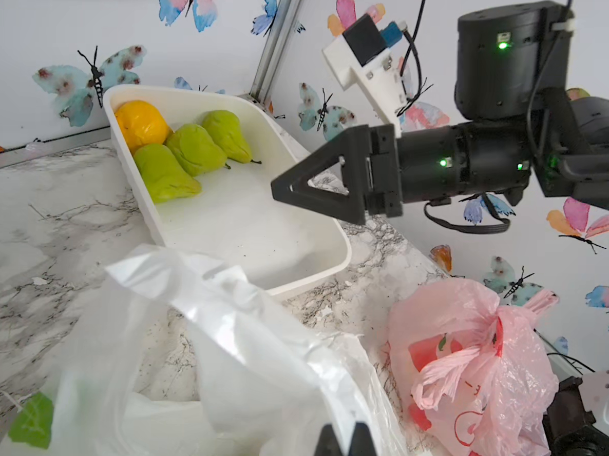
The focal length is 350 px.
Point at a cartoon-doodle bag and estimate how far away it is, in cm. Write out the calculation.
Position in the image: (477, 382)
Edge pixels: (395, 376), (553, 374)
Apparent size = sqrt((553 - 395)**2 + (376 - 374)**2) = 158 px
True size ~ 19.5 cm
Depth = focal length * true size / apparent size = 350 * 19.5 / 158 = 43.2 cm
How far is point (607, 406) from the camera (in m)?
0.403
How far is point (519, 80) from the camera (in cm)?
21.0
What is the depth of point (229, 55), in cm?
66.2
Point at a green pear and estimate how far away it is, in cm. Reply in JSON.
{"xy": [169, 183], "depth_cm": 44.4}
